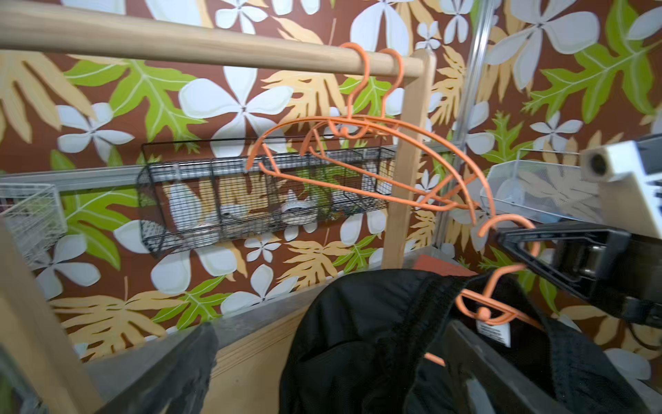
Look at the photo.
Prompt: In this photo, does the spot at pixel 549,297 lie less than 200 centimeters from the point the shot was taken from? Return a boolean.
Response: true

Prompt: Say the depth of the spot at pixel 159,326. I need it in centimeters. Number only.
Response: 58.7

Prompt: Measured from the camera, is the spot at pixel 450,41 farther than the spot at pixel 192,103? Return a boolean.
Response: true

